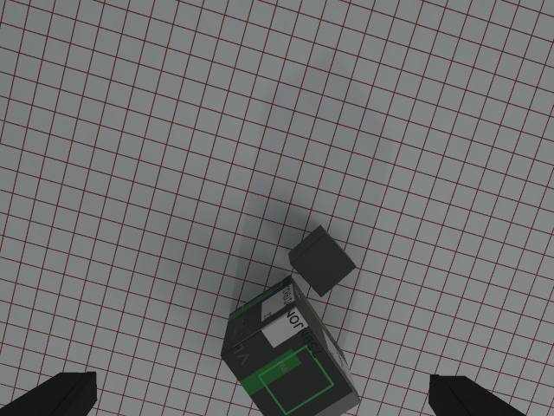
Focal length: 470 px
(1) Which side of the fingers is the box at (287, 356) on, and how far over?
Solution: Right 13 mm.
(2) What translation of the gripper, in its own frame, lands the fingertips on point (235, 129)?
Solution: Left 22 mm, then up 73 mm, then forward 237 mm.
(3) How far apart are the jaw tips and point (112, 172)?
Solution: 266 mm.
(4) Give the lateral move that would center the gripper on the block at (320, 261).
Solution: Right 37 mm.
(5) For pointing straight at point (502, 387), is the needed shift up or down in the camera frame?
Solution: Down.
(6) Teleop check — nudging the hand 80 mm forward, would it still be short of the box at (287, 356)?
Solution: Yes.
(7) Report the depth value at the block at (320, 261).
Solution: 324 mm.
